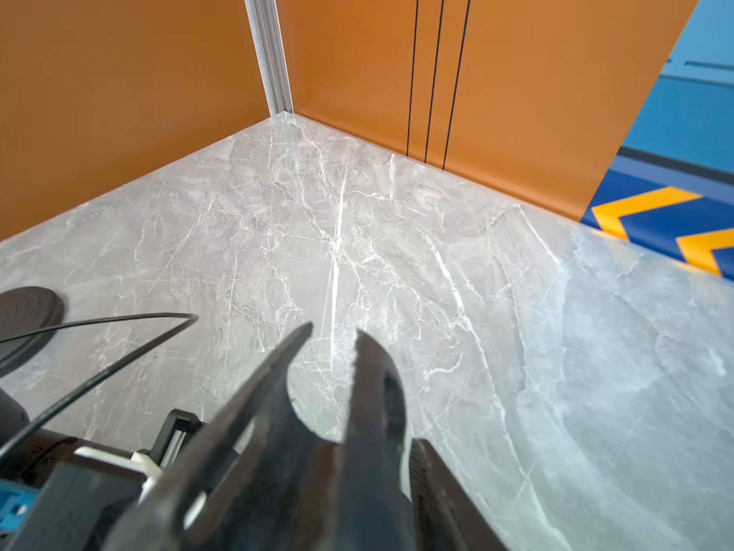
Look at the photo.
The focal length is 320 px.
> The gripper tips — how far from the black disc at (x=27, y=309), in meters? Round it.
0.42
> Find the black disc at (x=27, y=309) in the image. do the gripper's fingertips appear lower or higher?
lower
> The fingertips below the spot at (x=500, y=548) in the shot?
no
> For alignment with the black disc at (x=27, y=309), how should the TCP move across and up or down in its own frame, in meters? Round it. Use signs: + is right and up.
-0.34, -0.10
